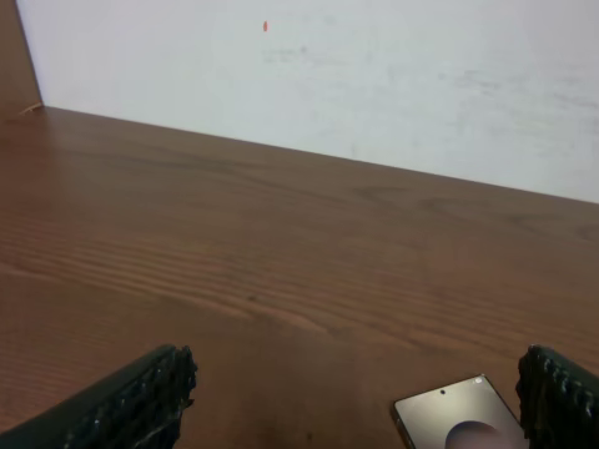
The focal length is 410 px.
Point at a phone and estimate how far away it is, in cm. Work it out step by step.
Pixel: (456, 417)
Endpoints: (392, 412), (511, 412)
Size in pixels = 511 − 392 = 119 px
Physical size ≈ 8.0 cm
Distance = focal length × physical size / size in pixels = 410 × 8.0 / 119 = 27.6 cm
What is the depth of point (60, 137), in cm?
53.7
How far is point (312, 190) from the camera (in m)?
0.513
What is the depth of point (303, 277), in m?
0.369
